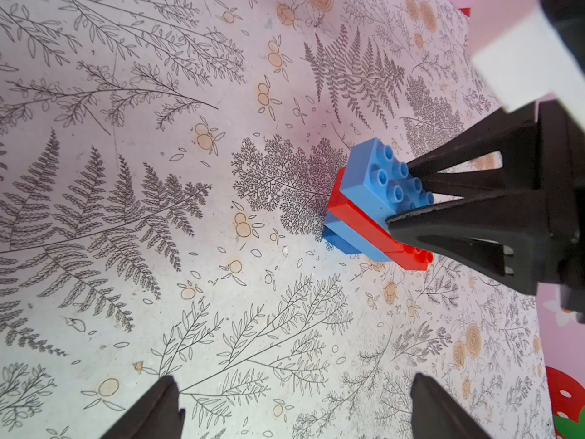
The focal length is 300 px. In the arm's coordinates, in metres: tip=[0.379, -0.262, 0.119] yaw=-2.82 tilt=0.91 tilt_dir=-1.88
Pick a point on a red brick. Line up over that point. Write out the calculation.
Red brick: at (365, 223)
Going straight down, the gripper lands at: (189, 339)
Error right in the picture ≈ 0.083 m
Error up in the picture ≈ 0.064 m
Picture right, in the arm's axes = (cos(yaw), sin(yaw)) = (cos(-2.82), sin(-2.82)) = (-0.949, -0.316)
Picture up, in the arm's axes = (-sin(yaw), cos(yaw)) = (0.316, -0.949)
Move = error right × picture right + error up × picture up = 0.083 × (-0.949, -0.316) + 0.064 × (0.316, -0.949) = (-0.059, -0.087) m
New position = tip + move = (0.379, -0.262) + (-0.059, -0.087) = (0.320, -0.349) m
Distance to move = √((-0.059)² + (-0.087)²) = 0.105 m
Lined up already (within 0.02 m)? 0.105 ≥ 0.02, so no
